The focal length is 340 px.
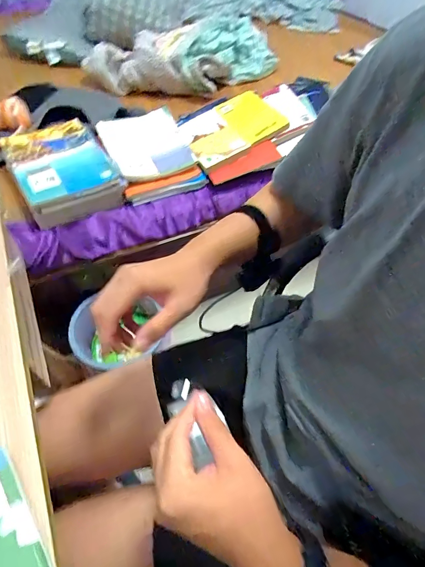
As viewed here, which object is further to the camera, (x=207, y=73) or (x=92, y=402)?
(x=207, y=73)

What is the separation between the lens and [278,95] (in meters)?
1.06

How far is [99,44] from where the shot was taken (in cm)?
123.2

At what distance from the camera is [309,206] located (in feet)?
1.44

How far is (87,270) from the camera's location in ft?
2.90

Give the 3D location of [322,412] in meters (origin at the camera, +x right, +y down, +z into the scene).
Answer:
(0.122, 0.143, 0.373)

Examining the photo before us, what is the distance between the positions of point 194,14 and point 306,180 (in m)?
1.80

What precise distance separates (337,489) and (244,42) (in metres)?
1.57

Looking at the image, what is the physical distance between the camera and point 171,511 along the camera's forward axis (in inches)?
9.58

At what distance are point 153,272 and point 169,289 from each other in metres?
0.03

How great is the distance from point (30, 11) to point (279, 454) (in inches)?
72.66

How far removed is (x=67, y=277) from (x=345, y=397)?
29.22 inches

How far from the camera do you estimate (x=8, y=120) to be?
1.00m

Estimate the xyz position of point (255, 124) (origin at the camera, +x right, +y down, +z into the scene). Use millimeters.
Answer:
(125, -467, 991)

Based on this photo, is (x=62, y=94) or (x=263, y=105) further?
(x=62, y=94)

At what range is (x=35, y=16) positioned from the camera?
1381mm

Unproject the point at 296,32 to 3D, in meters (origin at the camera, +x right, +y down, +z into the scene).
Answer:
(0.430, -1.278, 1.716)

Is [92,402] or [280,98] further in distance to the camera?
[280,98]

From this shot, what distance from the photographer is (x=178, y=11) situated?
5.246 feet

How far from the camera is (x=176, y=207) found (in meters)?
0.92

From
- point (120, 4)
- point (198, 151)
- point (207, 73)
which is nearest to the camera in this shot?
point (198, 151)

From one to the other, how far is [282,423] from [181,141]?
858 millimetres

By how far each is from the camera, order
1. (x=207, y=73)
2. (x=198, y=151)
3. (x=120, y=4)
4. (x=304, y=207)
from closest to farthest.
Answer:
(x=304, y=207) → (x=198, y=151) → (x=207, y=73) → (x=120, y=4)
